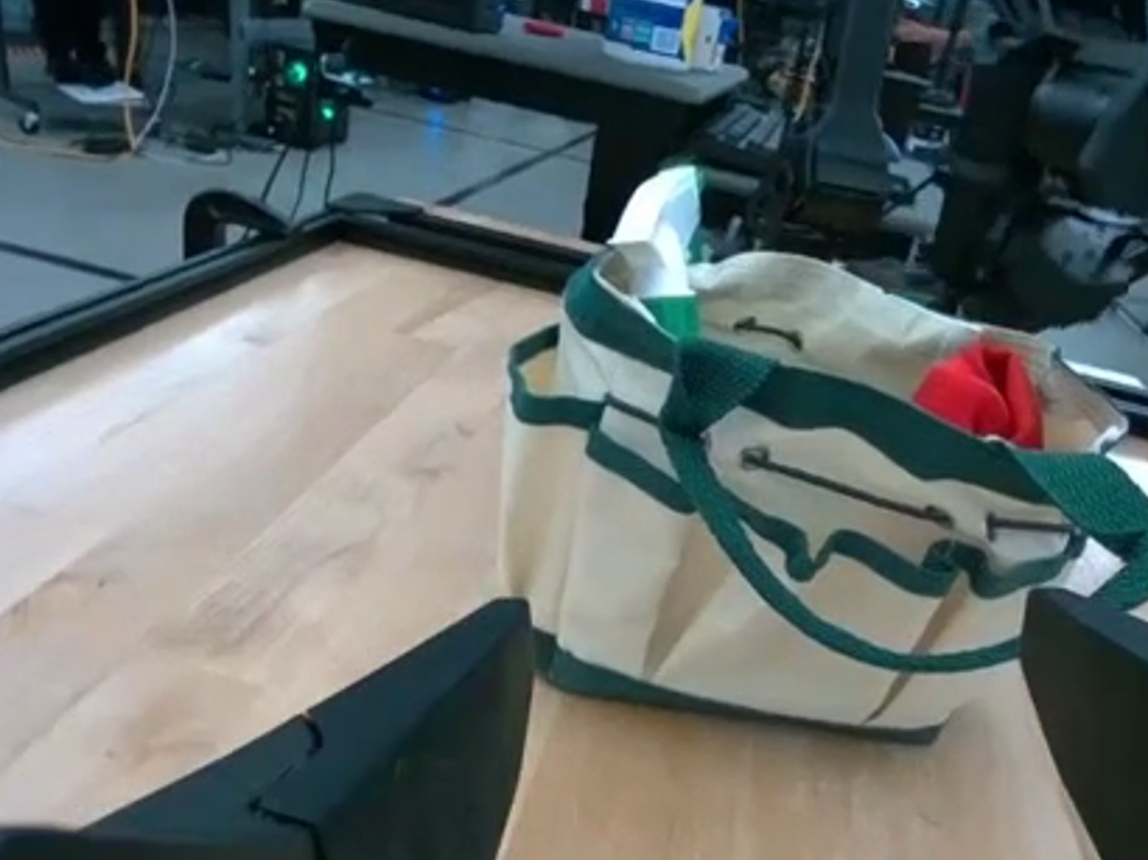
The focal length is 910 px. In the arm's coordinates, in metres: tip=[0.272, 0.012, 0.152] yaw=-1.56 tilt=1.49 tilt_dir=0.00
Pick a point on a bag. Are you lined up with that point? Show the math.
Bag: at (821, 525)
Going straight down, the gripper lands: below the picture
Gap right in the picture ≈ 0.038 m
Gap up in the picture ≈ 0.132 m
Picture right, in the arm's axes = (cos(yaw), sin(yaw)) = (cos(-1.56), sin(-1.56)) = (0.011, -1.000)
Picture up, in the arm's axes = (-sin(yaw), cos(yaw)) = (1.000, 0.011)
Move = gap right × picture right + gap up × picture up = 0.038 × (0.011, -1.000) + 0.132 × (1.000, 0.011) = (0.132, -0.037) m
Goal = tip + move = (0.272, 0.012) + (0.132, -0.037) = (0.404, -0.025) m
Distance to move = √(0.132² + (-0.037)²) = 0.137 m
Lined up (within 0.02 m)? 0.137 ≥ 0.02, so no
